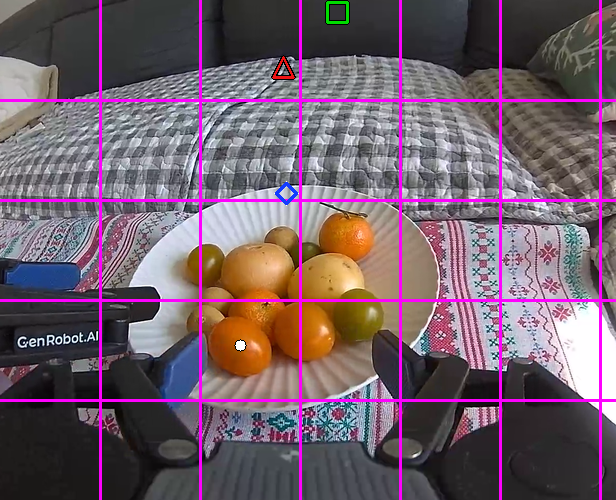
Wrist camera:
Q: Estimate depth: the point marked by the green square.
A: ~68cm
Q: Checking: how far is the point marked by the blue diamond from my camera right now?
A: ~33cm
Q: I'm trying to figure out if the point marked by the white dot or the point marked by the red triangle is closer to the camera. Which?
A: the point marked by the white dot
